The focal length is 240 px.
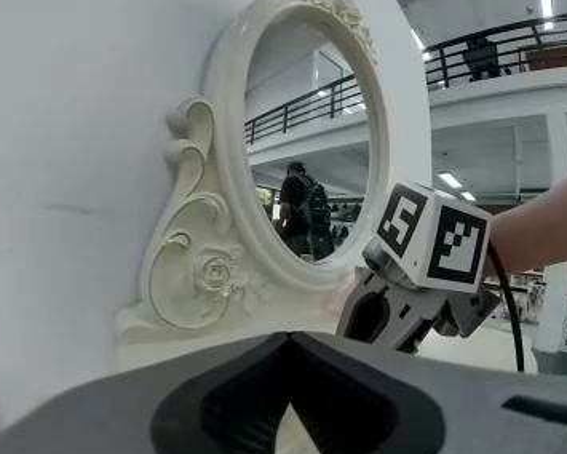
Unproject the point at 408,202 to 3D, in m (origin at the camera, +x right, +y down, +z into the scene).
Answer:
(0.100, -0.019, 0.181)

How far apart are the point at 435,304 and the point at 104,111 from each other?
1.386ft

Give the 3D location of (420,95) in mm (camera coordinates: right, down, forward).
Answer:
(661, -629, 973)

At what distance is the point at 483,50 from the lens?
92.50 inches

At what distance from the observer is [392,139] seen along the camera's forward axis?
25.99 inches

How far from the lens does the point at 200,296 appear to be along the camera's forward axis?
0.318 meters

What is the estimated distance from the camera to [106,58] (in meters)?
0.244

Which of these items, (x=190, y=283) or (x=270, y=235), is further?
(x=270, y=235)

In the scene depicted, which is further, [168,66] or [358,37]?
[358,37]

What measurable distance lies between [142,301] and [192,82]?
32.8cm

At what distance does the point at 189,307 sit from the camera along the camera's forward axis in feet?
1.027

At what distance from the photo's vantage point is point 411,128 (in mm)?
815

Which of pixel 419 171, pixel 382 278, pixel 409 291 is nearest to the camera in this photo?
pixel 409 291

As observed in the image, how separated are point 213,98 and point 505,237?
393 millimetres

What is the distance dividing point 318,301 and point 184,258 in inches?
11.72

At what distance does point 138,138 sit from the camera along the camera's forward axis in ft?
0.948

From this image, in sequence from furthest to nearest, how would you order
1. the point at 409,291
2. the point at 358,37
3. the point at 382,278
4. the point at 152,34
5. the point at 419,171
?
the point at 419,171, the point at 358,37, the point at 152,34, the point at 382,278, the point at 409,291

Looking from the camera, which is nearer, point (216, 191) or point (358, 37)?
point (216, 191)

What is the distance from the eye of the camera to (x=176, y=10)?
29.0 cm

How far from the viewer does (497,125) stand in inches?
90.49

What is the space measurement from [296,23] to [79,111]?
46.9cm

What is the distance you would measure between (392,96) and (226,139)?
2.064 ft

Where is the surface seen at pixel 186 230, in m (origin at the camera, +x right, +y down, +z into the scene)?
(-0.129, 0.006, 0.306)
